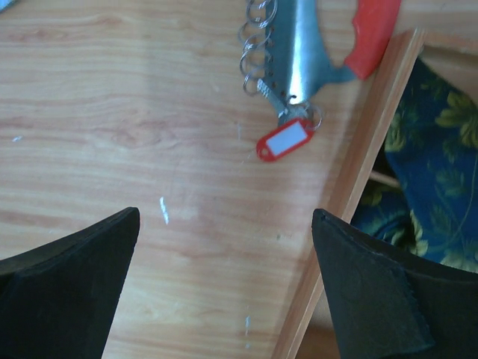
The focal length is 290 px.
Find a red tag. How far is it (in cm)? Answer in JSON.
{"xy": [294, 134], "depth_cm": 22.7}
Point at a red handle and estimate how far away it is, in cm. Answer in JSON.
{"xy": [374, 22], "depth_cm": 19.5}
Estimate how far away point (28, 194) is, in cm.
29.1
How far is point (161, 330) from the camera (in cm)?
32.0
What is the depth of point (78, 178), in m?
0.276
